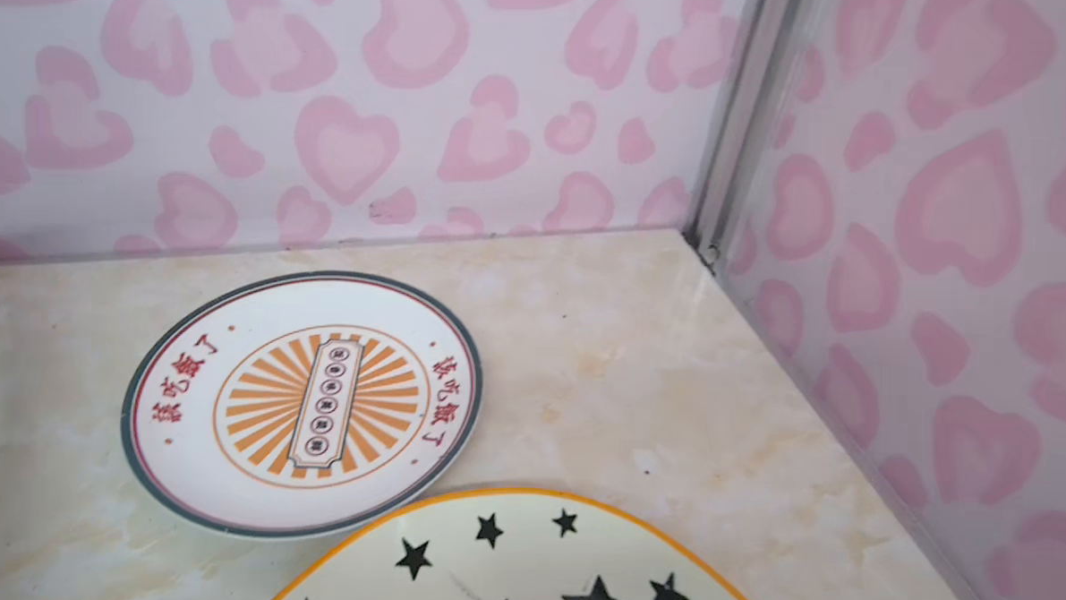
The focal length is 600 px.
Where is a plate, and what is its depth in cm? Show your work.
Position in the image: (302, 403)
Opposite edges: (122, 437), (480, 373)
Size in the image = sqrt((480 - 122)^2 + (437 - 373)^2) = 364 px
Real size ≈ 17.4 cm
Depth = focal length * real size / size in the image = 600 * 17.4 / 364 = 28.7 cm
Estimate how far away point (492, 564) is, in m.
0.248
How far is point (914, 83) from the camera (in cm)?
33.7
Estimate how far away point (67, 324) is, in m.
0.360
